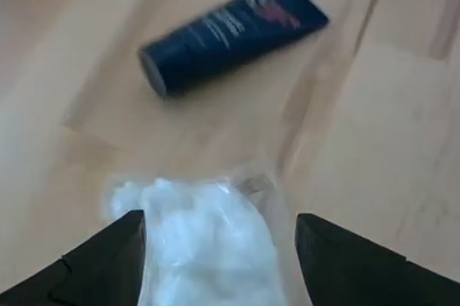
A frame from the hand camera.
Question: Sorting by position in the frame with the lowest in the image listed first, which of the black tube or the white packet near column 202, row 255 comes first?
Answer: the white packet

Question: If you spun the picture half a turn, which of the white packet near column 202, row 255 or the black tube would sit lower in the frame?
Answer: the black tube

